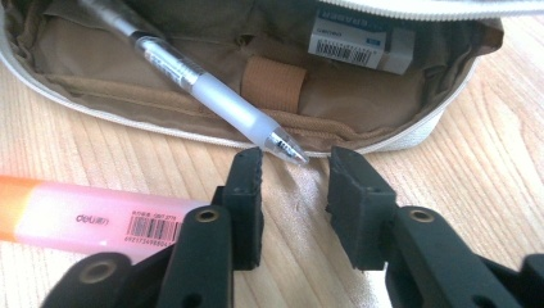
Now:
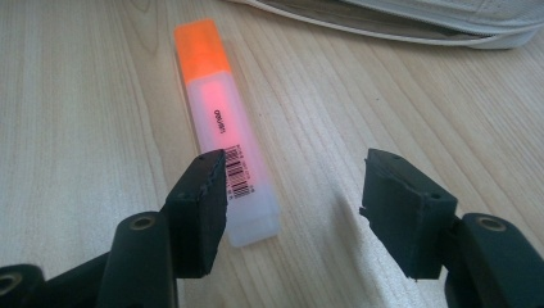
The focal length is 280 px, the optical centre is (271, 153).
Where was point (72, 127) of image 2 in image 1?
out of view
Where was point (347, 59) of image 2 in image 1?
[205, 171]
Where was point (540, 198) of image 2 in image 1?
out of view
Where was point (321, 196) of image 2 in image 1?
out of view
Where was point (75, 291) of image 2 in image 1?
on the gripper
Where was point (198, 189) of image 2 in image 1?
on the gripper
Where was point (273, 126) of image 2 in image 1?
hidden
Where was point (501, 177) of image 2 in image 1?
out of view
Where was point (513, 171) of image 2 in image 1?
out of view
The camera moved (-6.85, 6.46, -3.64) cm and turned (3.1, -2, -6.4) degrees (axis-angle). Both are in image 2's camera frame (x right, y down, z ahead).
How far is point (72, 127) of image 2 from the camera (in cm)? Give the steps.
Match in image 1: out of view, so can't triangulate
Depth ≈ 14.9 cm
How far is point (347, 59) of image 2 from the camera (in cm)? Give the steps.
Match in image 1: (205, 171)
Lens distortion: small
Corrected for the turn = (205, 171) rotated by (-3.1, 2, 6.4) degrees = (213, 179)
Shift in x = 213 - 347 = -134 px
Pixels from centre = 213 - 271 = -58 px
Depth = (focal length × move right - pixels from centre × move ahead) / shift = (280 × (-6.85) - (-58) × (-3.64)) / (-134) = (-1918 - 211.12) / (-134) = -2129.12 / (-134) = 15.9 cm
